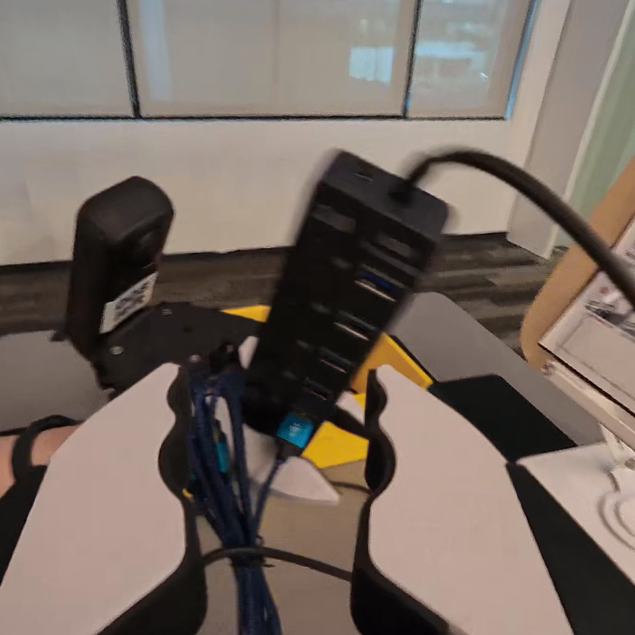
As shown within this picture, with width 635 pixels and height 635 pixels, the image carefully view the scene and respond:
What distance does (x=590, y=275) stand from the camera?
0.47 m

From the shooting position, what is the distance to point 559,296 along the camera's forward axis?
19.45 inches

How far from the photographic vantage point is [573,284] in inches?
19.16

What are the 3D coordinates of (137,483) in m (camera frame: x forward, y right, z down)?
(0.082, -0.032, 0.030)

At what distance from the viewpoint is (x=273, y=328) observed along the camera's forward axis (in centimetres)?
19.4

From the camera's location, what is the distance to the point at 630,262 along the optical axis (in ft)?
1.46

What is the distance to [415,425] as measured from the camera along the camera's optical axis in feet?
0.33

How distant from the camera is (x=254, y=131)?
2.88 meters

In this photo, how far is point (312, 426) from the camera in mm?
222

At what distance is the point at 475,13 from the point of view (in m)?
3.12
